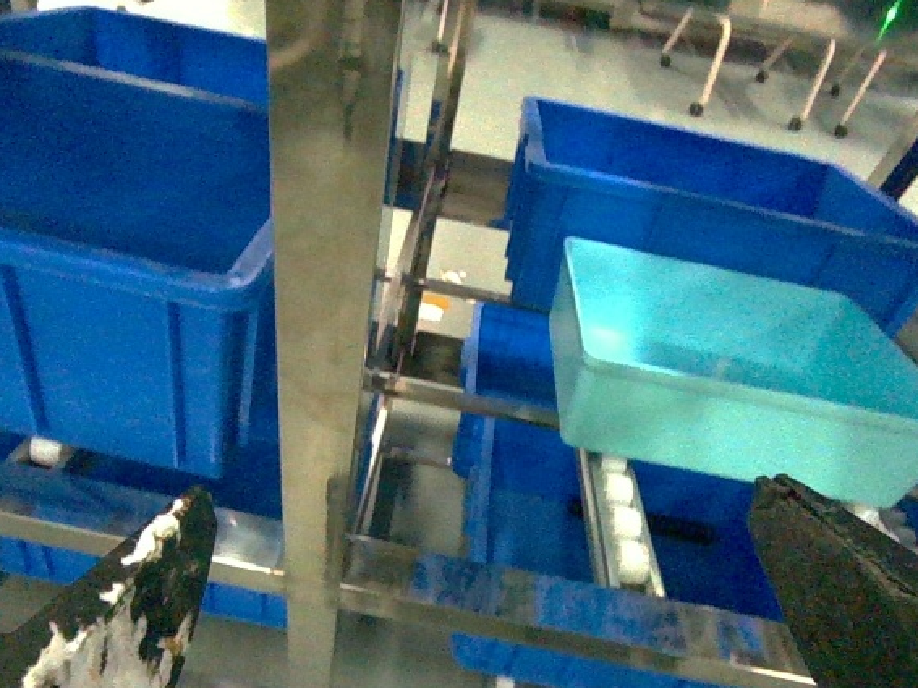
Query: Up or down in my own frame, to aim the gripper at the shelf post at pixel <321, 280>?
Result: down
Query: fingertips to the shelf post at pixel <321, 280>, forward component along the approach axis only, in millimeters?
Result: 146 mm
